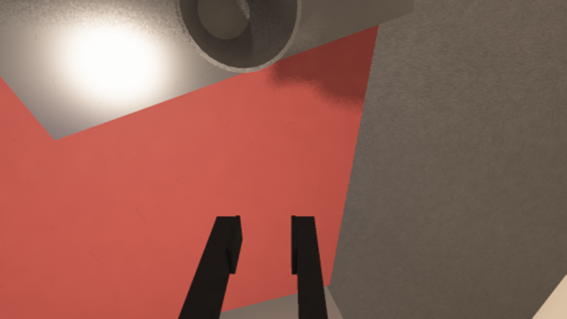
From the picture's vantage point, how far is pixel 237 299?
0.468m

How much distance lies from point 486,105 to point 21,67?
6.980 ft

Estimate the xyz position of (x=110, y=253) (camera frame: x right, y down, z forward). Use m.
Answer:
(-0.231, 0.126, 0.351)

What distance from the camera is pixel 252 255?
430 millimetres

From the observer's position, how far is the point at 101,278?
364 mm

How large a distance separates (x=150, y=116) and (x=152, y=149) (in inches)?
1.55

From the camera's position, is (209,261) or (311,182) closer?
(209,261)

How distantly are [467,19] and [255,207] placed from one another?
1.605 m

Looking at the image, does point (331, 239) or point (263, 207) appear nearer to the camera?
point (263, 207)

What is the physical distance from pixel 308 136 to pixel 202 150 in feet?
0.459

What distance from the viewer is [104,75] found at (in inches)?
10.16

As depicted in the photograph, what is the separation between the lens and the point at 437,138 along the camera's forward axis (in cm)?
169.0

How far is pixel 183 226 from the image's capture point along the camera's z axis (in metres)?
0.365

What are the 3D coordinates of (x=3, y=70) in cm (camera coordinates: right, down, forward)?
(-24.9, -7.9, 23.4)

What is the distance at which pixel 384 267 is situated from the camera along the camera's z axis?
2184 mm

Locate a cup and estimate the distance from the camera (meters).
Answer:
(239, 30), 0.271 meters

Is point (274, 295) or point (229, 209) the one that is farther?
point (274, 295)

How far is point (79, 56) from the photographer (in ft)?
0.805
